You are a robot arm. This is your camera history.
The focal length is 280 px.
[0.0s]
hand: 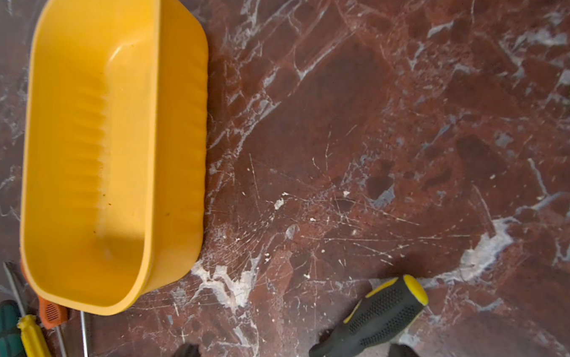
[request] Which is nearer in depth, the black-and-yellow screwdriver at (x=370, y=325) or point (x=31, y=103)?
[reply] the black-and-yellow screwdriver at (x=370, y=325)
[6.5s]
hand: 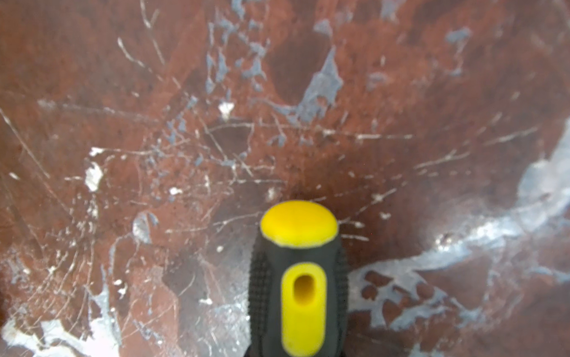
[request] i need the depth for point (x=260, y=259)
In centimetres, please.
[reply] 6.4 cm
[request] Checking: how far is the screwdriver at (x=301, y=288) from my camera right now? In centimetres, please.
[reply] 6.3 cm
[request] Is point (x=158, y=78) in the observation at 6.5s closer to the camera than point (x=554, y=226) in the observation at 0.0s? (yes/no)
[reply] yes
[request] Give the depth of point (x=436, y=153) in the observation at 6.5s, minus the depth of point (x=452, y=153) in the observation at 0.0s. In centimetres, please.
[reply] -9.8 cm
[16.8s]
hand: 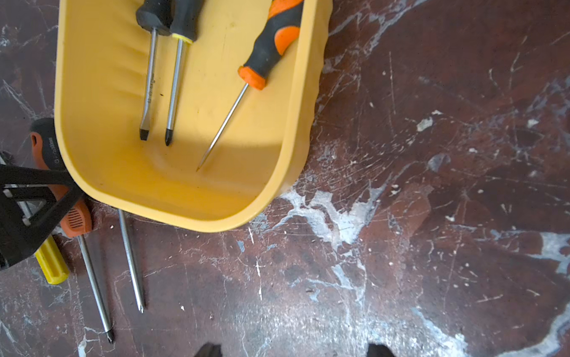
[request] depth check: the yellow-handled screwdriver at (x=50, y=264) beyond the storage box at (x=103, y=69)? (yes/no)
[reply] yes
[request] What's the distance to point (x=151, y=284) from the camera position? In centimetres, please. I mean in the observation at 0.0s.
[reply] 19.5 cm
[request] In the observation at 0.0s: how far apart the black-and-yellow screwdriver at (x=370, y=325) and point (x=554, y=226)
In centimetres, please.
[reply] 10.9 cm
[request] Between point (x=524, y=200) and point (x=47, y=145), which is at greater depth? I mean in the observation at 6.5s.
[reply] point (x=47, y=145)
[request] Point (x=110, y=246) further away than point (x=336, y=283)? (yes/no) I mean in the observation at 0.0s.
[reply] yes
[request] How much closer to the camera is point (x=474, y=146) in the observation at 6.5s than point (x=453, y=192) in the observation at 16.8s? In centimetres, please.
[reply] 9.5 cm
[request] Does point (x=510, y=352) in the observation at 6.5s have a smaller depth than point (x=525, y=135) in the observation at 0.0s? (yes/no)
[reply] yes
